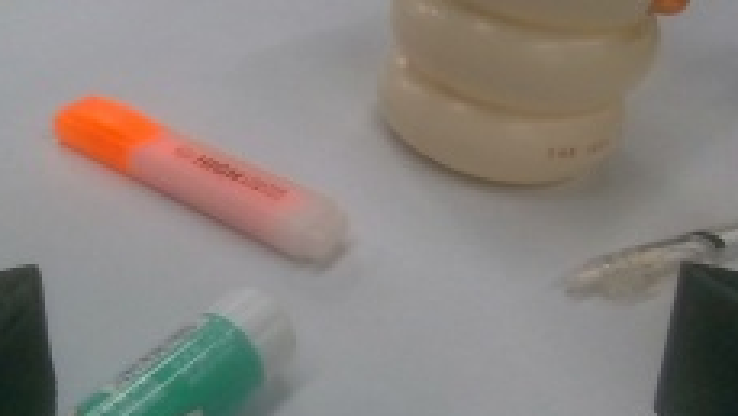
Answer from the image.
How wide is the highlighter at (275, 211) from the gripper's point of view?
It measures about 0.023 metres.

